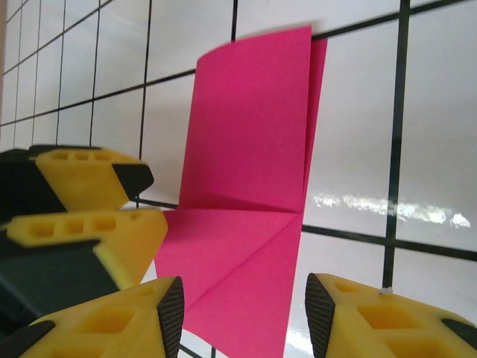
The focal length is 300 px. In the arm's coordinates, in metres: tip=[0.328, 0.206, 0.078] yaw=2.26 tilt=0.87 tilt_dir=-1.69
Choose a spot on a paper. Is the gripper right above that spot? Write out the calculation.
Paper: at (231, 244)
Spot straight below the gripper: (330, 263)
Error right in the picture ≈ -0.062 m
Error up in the picture ≈ 0.007 m
Picture right, in the arm's axes = (cos(yaw), sin(yaw)) = (cos(2.26), sin(2.26)) = (-0.636, 0.772)
Picture up, in the arm's axes = (-sin(yaw), cos(yaw)) = (-0.772, -0.636)
Move = error right × picture right + error up × picture up = -0.062 × (-0.636, 0.772) + 0.007 × (-0.772, -0.636) = (0.034, -0.052) m
Goal = tip + move = (0.328, 0.206) + (0.034, -0.052) = (0.362, 0.154) m
Distance to move = √(0.034² + (-0.052)²) = 0.062 m
Lined up (within 0.02 m)? 0.062 ≥ 0.02, so no
